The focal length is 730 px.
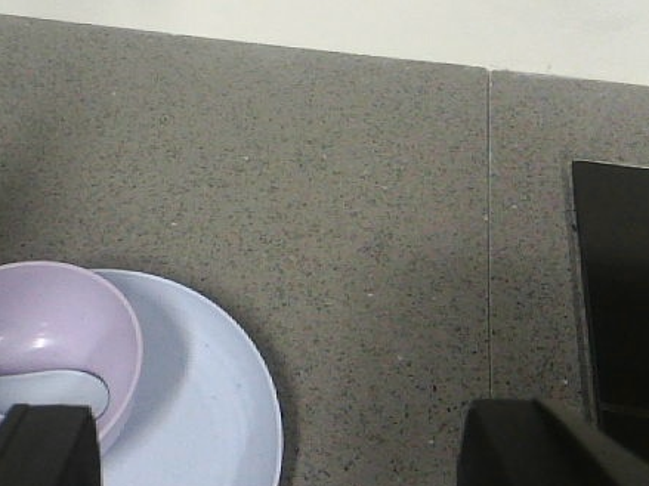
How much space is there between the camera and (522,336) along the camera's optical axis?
46.2 centimetres

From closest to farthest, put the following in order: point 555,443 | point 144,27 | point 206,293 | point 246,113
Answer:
point 555,443 → point 206,293 → point 246,113 → point 144,27

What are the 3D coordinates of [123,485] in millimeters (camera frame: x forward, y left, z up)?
(380, 105, -128)

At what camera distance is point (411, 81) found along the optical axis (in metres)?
0.610

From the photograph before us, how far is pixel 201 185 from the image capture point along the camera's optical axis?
0.527 m

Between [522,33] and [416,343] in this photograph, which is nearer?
[416,343]

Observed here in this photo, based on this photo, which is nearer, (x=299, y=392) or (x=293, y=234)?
(x=299, y=392)

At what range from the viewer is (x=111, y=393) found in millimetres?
406

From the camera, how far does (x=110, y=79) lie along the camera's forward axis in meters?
0.597

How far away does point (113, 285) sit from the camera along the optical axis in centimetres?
39.5

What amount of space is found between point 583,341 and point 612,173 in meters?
0.150

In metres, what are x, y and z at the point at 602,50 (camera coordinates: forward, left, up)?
(0.603, -0.219, 0.152)

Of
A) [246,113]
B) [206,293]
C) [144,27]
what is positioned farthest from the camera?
[144,27]

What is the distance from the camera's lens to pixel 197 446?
39.4cm

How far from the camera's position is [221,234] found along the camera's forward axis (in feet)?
1.636

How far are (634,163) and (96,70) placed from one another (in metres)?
0.428

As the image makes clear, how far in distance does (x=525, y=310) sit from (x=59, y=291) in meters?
0.285

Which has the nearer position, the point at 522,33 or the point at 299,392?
the point at 299,392

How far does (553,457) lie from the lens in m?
0.099

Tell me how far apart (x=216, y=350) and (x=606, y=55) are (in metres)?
0.401

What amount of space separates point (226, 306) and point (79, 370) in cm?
9.7

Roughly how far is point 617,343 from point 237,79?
1.143 feet

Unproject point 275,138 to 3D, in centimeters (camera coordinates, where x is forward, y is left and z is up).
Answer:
(56.2, 3.7, 8.0)
